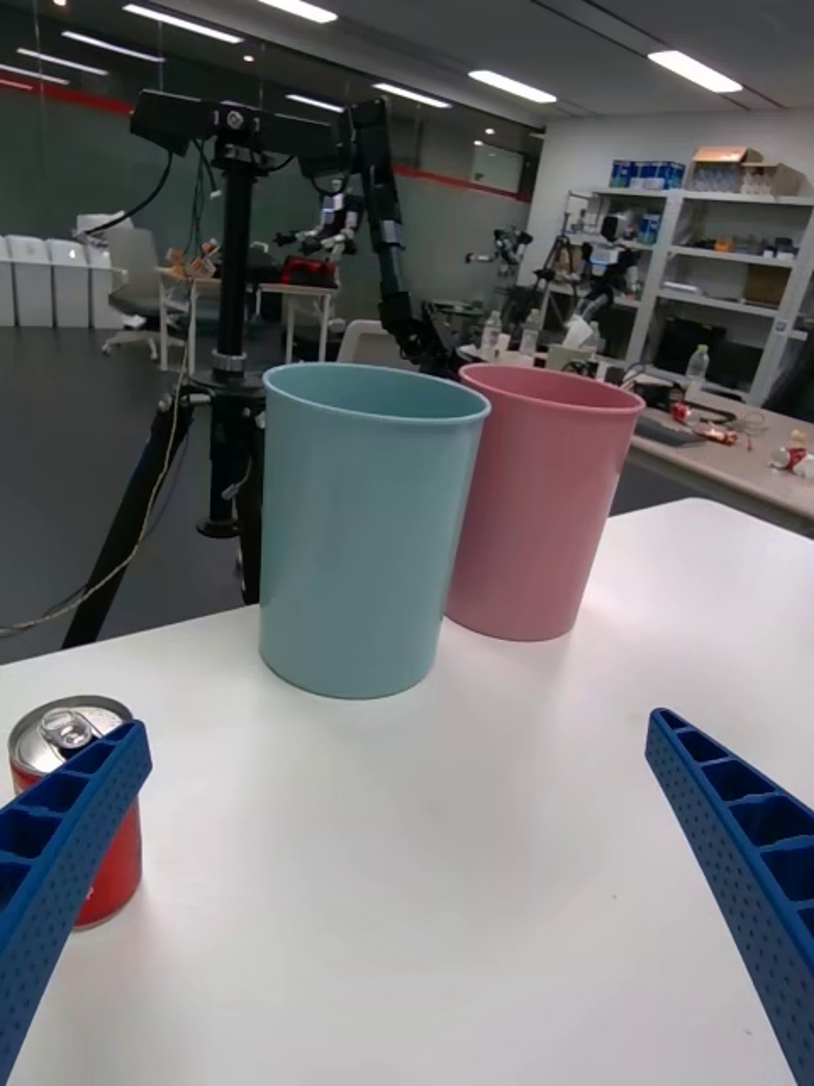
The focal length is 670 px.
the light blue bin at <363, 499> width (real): 14.2 cm
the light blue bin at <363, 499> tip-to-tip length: 26.6 cm
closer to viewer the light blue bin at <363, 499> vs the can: The can
